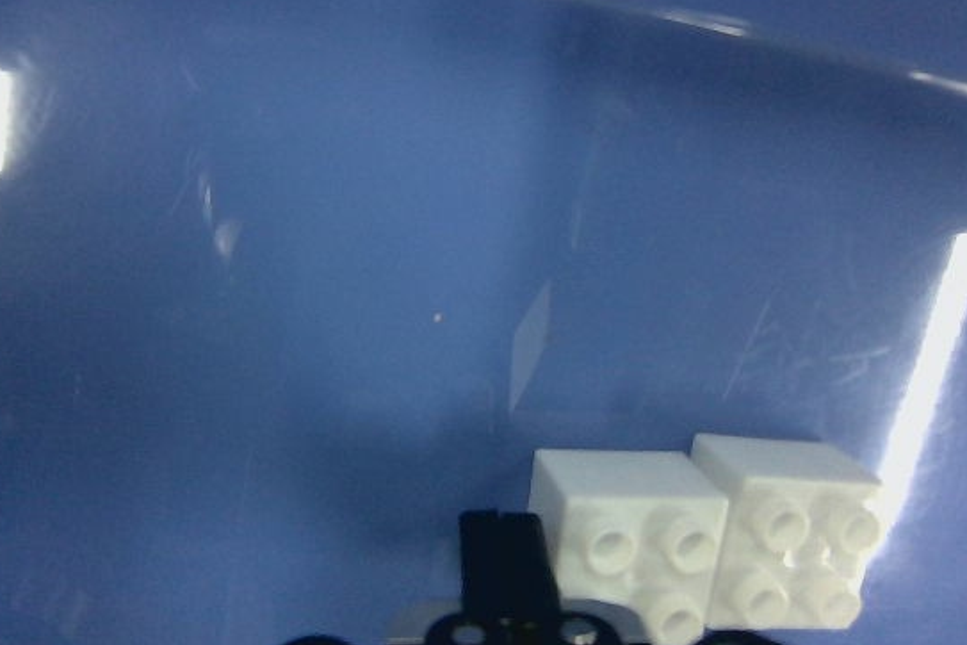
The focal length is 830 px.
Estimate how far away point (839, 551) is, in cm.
15.4
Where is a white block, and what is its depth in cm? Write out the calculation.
Pixel: (804, 537)
Edge pixels: (787, 442), (787, 628)
Size in the image = 628 - 442 = 186 px
Physical size: about 3.5 cm
Depth = focal length * physical size / size in the image = 830 * 3.5 / 186 = 15.6 cm
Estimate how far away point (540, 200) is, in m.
0.15
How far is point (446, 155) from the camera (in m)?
0.15
